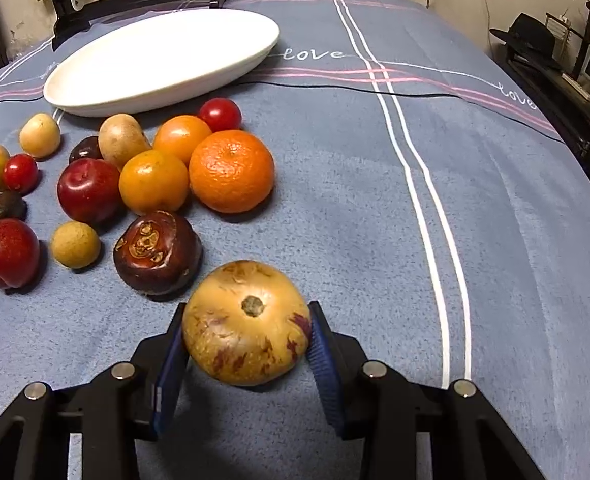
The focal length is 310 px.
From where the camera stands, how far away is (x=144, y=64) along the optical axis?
0.279 metres

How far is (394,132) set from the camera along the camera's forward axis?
21.4 centimetres

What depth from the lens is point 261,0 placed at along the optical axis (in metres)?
0.445

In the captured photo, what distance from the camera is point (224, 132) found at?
6.06 inches

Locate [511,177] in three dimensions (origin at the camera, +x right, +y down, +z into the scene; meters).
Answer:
(0.167, -0.045, 0.193)

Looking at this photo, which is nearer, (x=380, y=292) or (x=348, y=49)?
(x=380, y=292)

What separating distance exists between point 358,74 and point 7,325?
33.0 centimetres

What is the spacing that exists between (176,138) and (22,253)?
0.108 m

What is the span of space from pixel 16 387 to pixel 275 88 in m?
0.278

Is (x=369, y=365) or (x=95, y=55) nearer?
(x=369, y=365)

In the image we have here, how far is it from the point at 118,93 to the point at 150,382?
282mm

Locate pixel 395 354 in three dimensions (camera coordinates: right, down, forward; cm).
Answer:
(4.3, 4.7, 12.1)

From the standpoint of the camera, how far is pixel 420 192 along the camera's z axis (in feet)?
0.585

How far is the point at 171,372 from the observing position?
7.9 centimetres

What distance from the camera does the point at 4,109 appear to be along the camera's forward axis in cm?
25.1

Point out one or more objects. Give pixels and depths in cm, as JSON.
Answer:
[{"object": "empty white oval plate", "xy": [133, 102], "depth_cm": 19.1}, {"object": "dark brown fruit", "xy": [156, 252], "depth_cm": 12.4}]

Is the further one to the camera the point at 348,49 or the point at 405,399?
the point at 348,49

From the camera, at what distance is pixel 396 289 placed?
0.459 ft
